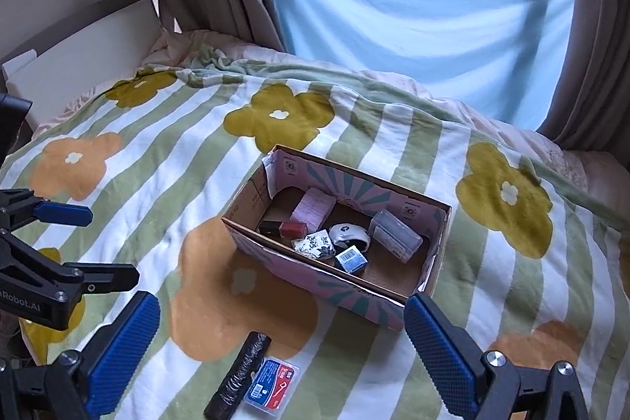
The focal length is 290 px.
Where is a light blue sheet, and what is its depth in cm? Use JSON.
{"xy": [468, 14], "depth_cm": 62.8}
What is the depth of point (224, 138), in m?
0.652
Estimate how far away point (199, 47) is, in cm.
97.9
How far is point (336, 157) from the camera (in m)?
0.576
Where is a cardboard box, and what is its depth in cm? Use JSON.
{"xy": [378, 294], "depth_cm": 34.7}
